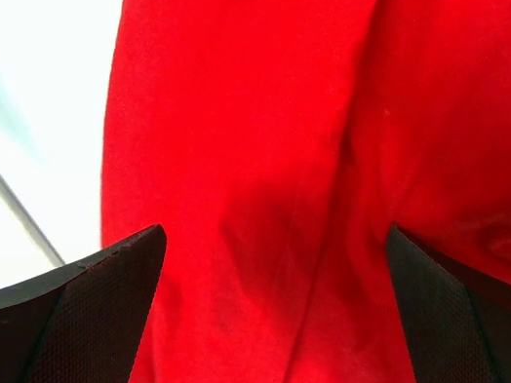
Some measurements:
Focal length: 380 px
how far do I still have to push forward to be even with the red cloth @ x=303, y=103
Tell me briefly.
Looks like 27 millimeters.
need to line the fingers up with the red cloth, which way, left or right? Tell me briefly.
Right.
